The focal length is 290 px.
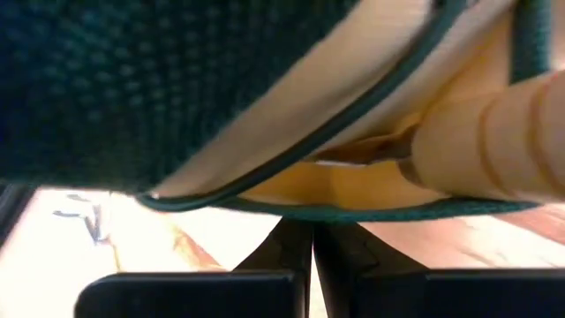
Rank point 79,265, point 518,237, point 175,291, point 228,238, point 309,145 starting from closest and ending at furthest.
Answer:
point 175,291 < point 309,145 < point 518,237 < point 228,238 < point 79,265

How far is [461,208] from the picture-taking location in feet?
0.21

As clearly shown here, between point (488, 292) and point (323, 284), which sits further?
point (323, 284)

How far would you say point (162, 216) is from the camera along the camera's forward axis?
0.21 meters

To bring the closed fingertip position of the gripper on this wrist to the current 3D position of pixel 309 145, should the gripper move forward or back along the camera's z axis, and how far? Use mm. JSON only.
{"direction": "back", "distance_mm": 47}

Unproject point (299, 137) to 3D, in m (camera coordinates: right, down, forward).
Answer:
(0.002, -0.005, 0.063)

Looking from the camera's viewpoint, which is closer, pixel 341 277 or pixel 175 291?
pixel 175 291

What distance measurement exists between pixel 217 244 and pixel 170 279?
0.15 metres

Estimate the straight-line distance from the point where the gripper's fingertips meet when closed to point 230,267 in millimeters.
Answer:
87

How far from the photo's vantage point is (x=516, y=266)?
0.11 meters

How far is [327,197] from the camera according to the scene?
76mm

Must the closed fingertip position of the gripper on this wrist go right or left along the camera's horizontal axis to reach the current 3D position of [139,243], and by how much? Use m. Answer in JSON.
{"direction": "left", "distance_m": 0.123}

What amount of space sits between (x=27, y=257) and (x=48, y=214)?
0.05 m

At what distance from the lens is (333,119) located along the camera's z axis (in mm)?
61

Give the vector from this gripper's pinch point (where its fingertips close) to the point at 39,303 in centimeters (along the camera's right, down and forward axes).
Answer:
(-23.6, 11.1, 14.6)

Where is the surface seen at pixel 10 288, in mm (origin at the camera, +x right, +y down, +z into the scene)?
(-284, 131, 290)

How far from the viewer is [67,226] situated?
10.80 inches

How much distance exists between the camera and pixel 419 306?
37 millimetres

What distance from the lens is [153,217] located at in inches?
8.53

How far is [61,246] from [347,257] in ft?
1.03

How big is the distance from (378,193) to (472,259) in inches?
2.85

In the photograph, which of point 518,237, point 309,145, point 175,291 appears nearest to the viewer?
point 175,291

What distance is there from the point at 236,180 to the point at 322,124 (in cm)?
2.3

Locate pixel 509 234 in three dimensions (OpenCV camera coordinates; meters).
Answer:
(0.086, 0.029, 0.110)

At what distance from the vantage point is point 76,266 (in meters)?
0.25

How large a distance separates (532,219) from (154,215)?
22.4cm

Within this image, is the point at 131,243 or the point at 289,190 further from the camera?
the point at 131,243
